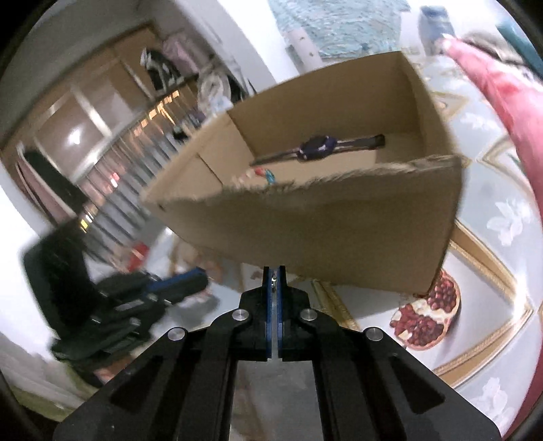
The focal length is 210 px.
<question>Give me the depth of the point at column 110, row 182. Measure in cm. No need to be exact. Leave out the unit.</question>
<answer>180</answer>
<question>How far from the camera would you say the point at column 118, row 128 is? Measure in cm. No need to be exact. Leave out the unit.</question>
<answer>176</answer>
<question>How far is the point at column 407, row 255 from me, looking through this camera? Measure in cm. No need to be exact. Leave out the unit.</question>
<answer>8</answer>
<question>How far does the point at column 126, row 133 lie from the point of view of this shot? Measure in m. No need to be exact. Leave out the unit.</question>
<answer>1.84</answer>
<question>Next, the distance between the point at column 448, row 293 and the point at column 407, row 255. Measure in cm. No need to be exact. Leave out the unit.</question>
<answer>7</answer>
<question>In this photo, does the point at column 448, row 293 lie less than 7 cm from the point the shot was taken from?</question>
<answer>No.</answer>
